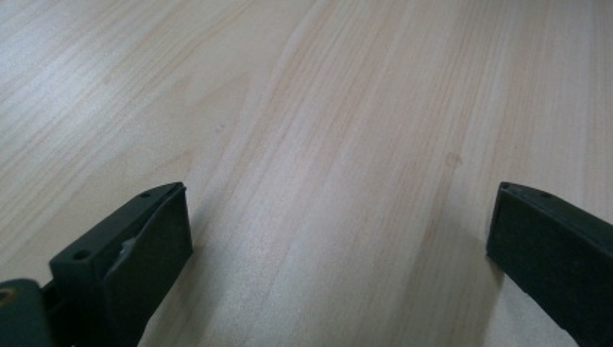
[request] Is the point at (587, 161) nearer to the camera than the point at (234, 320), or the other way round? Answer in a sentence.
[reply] The nearer one is the point at (234, 320).
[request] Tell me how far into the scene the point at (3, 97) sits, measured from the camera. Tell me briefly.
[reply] Approximately 12.6 cm.
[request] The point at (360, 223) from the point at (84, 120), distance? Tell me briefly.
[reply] Estimated: 11.2 cm.
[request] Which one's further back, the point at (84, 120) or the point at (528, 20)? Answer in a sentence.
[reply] The point at (528, 20) is the farther one.
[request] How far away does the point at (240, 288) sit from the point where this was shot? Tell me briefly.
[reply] Maybe 9.3 cm.
